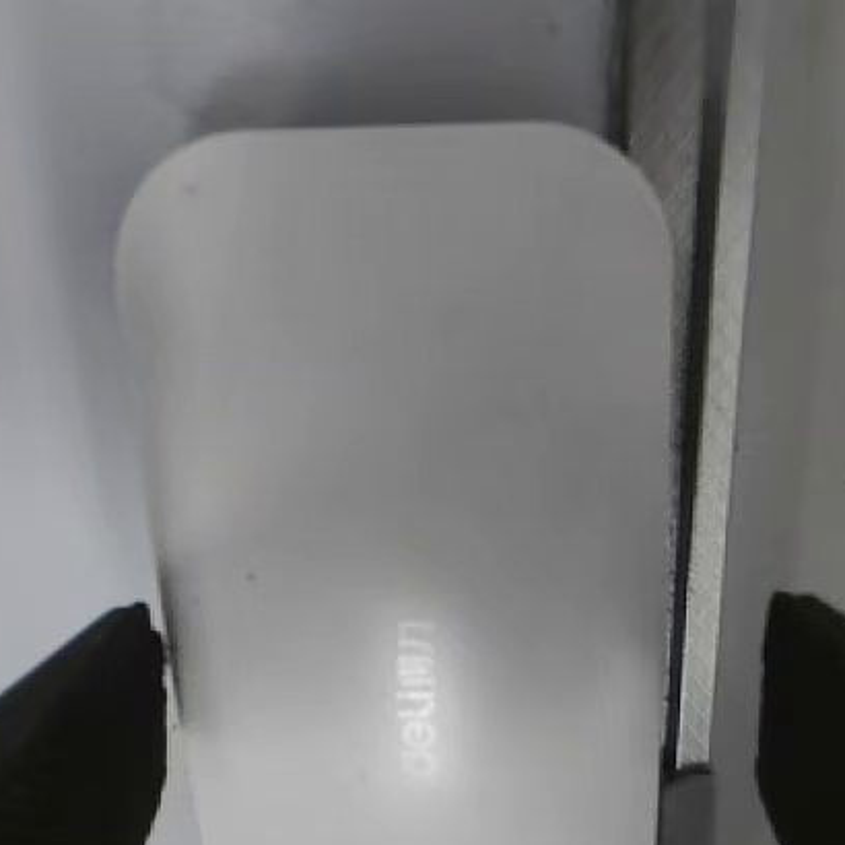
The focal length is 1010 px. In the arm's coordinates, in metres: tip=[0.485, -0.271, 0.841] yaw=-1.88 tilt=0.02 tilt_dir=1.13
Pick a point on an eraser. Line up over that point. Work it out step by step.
Eraser: pixel (460, 621)
Going straight down, the gripper lands at: (458, 657)
Error right in the picture ~ 0.001 m
Error up in the picture ~ 0.004 m
Picture right, in the arm's axes = (cos(yaw), sin(yaw)) = (cos(-1.88), sin(-1.88)) = (-0.304, -0.953)
Picture up, in the arm's axes = (-sin(yaw), cos(yaw)) = (0.953, -0.304)
Move = error right * picture right + error up * picture up = 0.001 * (-0.304, -0.953) + 0.004 * (0.953, -0.304) = (0.004, -0.002) m
Goal = tip + move = (0.485, -0.271) + (0.004, -0.002) = (0.489, -0.273) m
Length of the move = sqrt(0.004**2 + (-0.002)**2) = 0.004 m
Lined up to begin with (within 0.02 m)? 0.004 < 0.02, so yes
